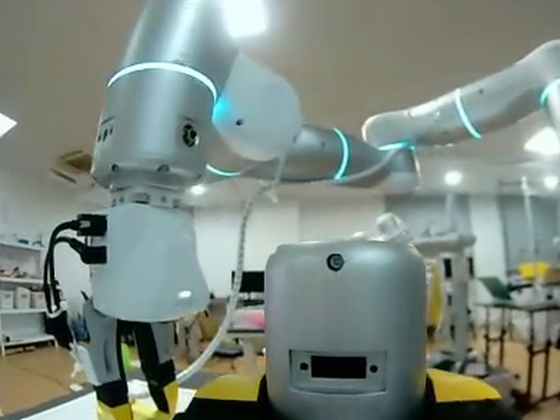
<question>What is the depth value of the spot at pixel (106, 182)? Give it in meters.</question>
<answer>0.20 metres</answer>
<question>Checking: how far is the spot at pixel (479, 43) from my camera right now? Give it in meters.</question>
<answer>1.69 metres</answer>
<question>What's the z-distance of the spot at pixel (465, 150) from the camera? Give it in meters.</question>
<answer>3.40 metres</answer>
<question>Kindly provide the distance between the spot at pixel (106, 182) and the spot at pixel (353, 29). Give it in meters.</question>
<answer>2.16 metres</answer>
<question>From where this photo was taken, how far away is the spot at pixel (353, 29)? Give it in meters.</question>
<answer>1.84 metres</answer>
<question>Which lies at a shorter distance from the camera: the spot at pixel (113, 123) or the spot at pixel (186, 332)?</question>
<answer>The spot at pixel (113, 123)</answer>
